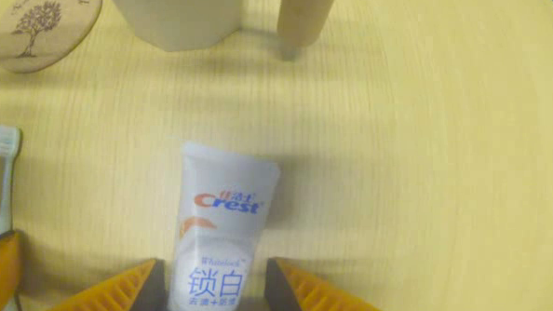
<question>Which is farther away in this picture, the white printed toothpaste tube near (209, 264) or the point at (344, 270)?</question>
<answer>The point at (344, 270).</answer>
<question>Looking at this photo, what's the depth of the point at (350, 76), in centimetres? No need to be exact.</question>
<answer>Roughly 16 centimetres.</answer>
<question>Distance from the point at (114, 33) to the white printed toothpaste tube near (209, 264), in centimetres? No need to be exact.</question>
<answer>Roughly 15 centimetres.</answer>
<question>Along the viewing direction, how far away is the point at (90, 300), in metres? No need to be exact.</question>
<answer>Roughly 0.08 metres.</answer>
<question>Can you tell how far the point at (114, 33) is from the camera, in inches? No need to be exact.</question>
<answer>Roughly 5 inches.</answer>
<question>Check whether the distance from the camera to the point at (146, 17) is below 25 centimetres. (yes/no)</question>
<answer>Yes.</answer>
